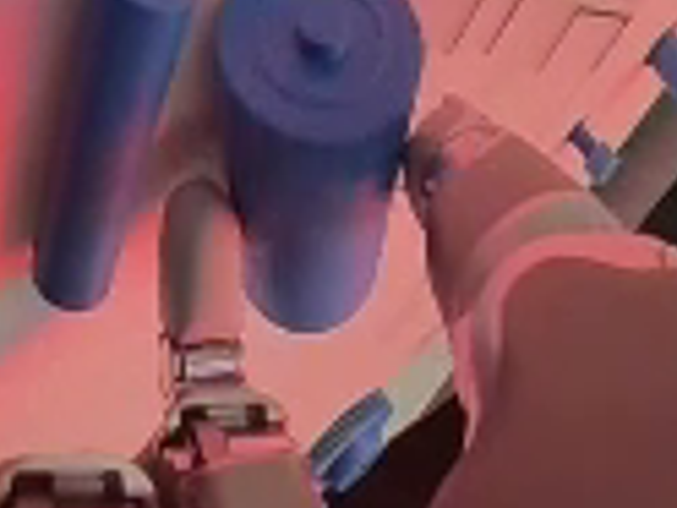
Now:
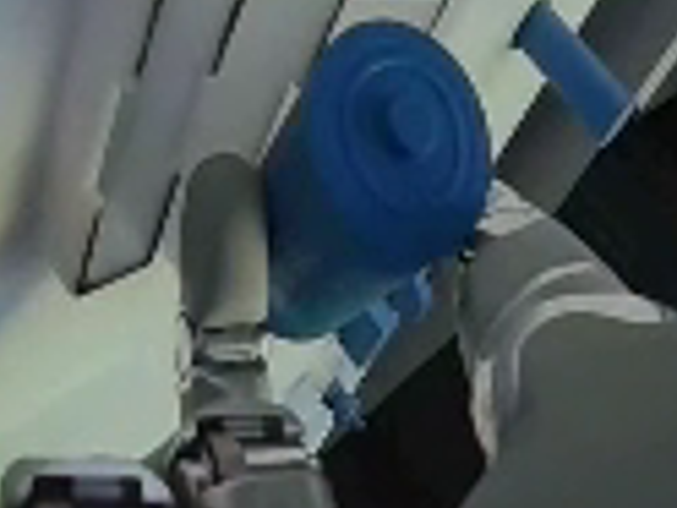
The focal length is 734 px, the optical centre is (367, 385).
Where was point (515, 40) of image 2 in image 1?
[649, 59]
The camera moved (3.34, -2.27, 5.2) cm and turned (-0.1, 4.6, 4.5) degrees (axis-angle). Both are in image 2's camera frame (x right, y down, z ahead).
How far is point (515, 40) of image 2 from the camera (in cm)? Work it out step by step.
In image 1: (649, 59)
Lens distortion: too large to triangulate
Depth ≈ 22.9 cm
